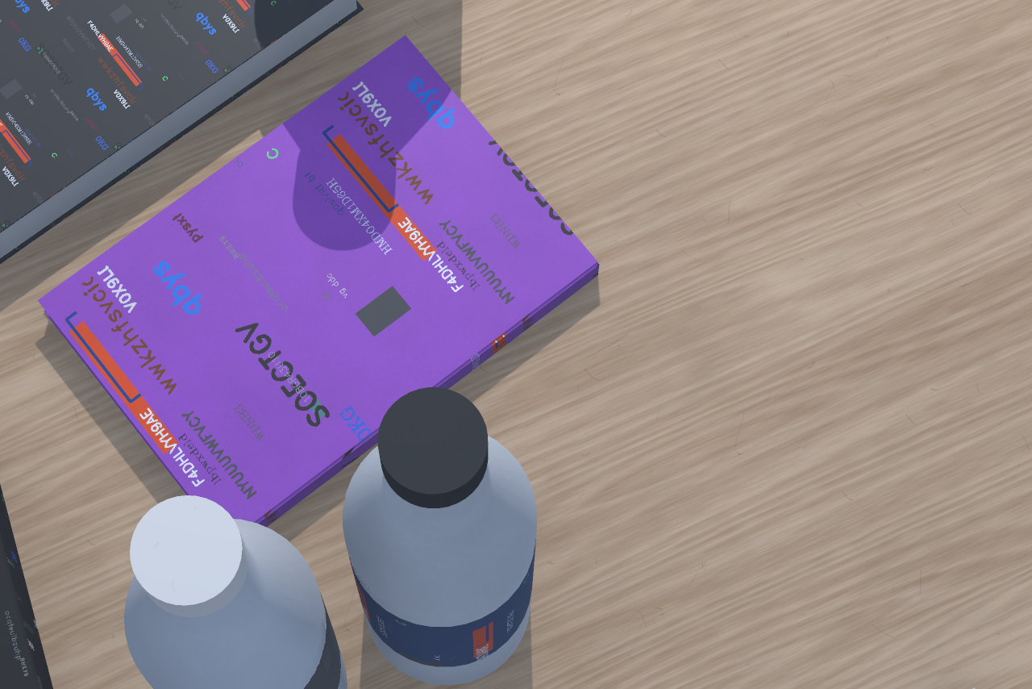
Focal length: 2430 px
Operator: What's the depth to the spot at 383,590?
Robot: approx. 73.7 cm
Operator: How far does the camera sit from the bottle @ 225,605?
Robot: approx. 66.1 cm
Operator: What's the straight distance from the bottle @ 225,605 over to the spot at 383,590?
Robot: approx. 8.5 cm
